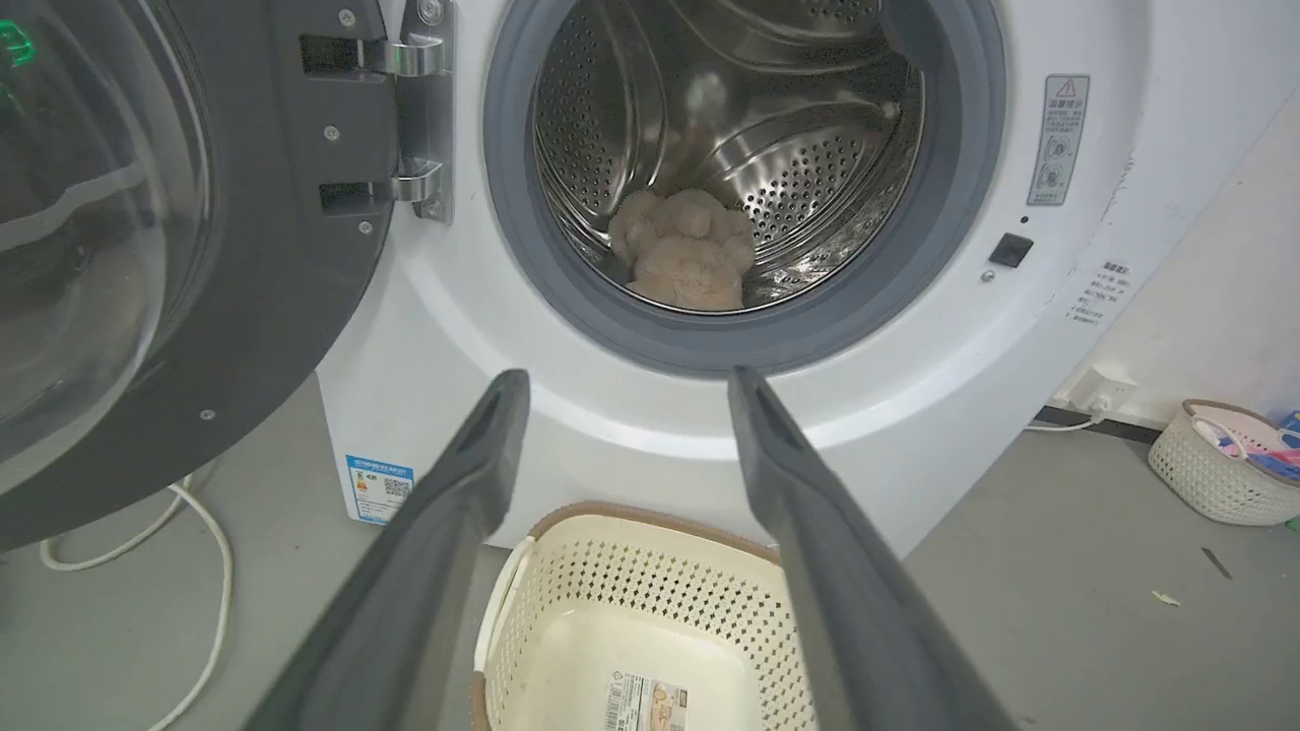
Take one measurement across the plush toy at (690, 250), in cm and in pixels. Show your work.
Physical size ≈ 19.6 cm
Edge pixels: (612, 250), (754, 250)
Size in the image = 754 - 612 = 142 px
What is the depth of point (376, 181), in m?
0.293
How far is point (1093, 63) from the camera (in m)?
0.276
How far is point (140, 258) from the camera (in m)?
0.184
